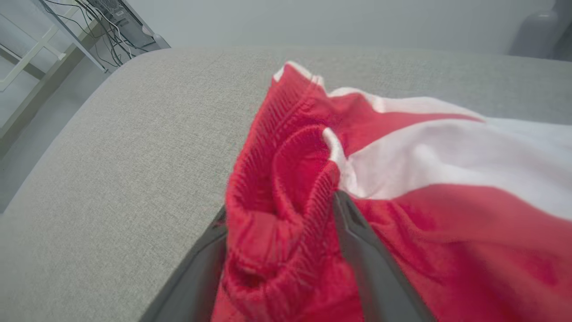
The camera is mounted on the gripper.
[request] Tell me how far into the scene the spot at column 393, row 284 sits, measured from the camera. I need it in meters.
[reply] 0.060 meters.
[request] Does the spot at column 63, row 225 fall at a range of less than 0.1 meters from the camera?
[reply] No.
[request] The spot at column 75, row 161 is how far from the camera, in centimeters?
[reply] 27.9 centimeters.
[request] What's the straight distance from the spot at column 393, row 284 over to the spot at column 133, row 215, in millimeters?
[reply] 204 millimeters.
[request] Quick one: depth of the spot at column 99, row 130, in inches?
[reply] 12.0 inches.
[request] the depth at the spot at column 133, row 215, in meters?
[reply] 0.187 meters.
